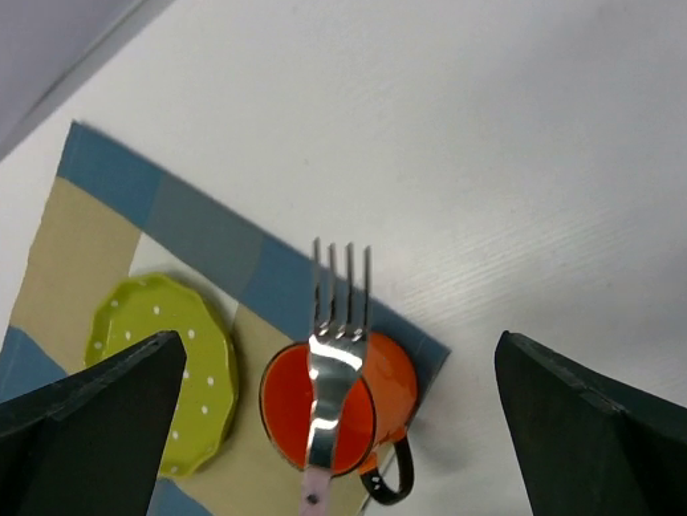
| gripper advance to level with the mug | 6.2 centimeters |
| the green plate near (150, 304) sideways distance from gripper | 18.2 centimeters left |
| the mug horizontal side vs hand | right |
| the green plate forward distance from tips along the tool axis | 22.4 centimeters |
